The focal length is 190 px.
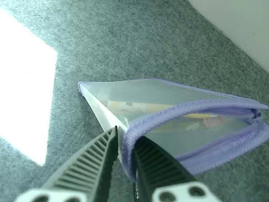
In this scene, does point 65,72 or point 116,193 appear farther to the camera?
point 65,72

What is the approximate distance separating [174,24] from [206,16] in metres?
0.09

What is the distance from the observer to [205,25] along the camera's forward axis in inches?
16.33

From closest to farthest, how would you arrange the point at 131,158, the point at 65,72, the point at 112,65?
the point at 131,158 < the point at 65,72 < the point at 112,65

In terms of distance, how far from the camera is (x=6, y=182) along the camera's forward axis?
22.7 centimetres

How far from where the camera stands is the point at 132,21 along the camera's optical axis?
35.5 cm

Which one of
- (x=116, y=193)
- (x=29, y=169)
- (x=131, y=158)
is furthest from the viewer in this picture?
(x=116, y=193)

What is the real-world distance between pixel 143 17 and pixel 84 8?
0.363ft

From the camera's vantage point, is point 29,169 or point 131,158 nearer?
point 131,158

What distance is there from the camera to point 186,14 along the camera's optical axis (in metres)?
0.41

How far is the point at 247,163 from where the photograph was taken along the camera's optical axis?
35.1cm

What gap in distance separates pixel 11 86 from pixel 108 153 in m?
0.22

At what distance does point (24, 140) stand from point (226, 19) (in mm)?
436

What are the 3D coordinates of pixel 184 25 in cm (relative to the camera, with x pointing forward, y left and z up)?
(39.5, -10.6, 15.7)

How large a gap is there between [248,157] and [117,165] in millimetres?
251

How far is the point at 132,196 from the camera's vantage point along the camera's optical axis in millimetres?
270

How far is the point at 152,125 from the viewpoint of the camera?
10.1cm

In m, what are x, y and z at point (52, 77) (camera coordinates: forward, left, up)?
(0.279, 0.119, 0.036)

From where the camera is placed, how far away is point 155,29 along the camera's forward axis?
366 mm

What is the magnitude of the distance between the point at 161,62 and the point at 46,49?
7.58 inches

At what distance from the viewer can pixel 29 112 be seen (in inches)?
10.11

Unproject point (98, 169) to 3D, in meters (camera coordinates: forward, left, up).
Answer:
(0.090, 0.017, -0.032)
